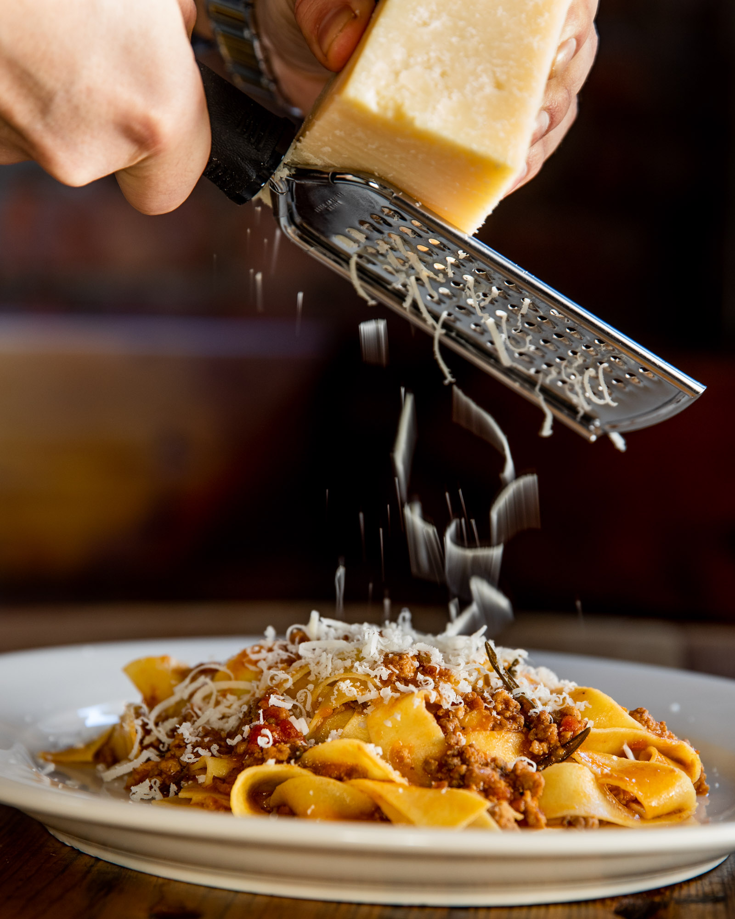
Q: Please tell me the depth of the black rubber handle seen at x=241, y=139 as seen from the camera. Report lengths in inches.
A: Around 16.9 inches
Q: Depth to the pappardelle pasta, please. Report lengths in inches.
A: Around 16.7 inches
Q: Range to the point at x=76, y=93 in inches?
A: Around 14.8 inches
